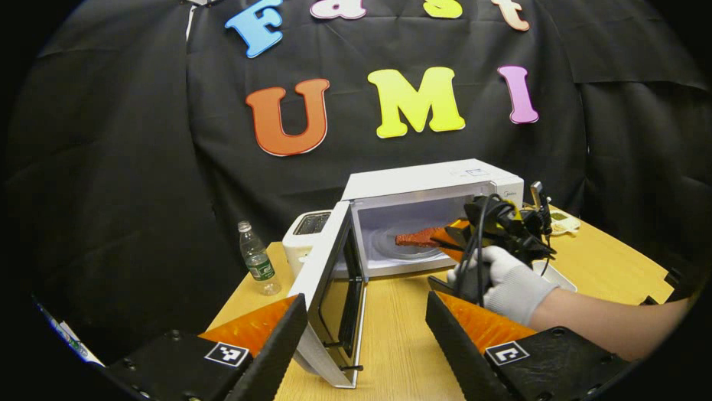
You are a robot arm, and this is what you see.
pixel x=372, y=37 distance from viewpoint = 71.5cm
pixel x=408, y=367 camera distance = 29.7cm
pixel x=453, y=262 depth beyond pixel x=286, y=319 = 41.9cm
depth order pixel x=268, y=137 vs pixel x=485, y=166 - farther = pixel x=268, y=137
